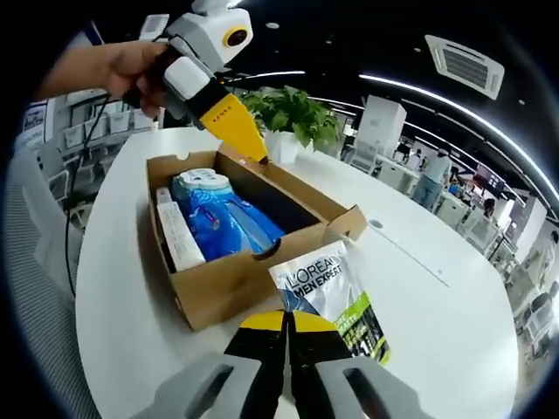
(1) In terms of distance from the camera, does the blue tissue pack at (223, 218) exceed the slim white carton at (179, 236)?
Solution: Yes.
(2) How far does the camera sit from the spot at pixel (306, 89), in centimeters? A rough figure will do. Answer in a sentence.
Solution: The spot at pixel (306, 89) appears at a camera distance of 496 cm.
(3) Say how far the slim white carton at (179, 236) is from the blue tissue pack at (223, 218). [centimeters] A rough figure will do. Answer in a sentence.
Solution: From the slim white carton at (179, 236) to the blue tissue pack at (223, 218) it is 6 cm.
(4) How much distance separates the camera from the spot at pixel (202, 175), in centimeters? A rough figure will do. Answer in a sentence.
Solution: From the viewpoint of this photo, the spot at pixel (202, 175) is 29 cm away.
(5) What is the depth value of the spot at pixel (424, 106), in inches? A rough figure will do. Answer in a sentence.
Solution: The spot at pixel (424, 106) appears at a camera distance of 124 in.
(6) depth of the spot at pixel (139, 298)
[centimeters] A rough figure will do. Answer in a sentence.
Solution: The spot at pixel (139, 298) sits 14 cm from the camera.
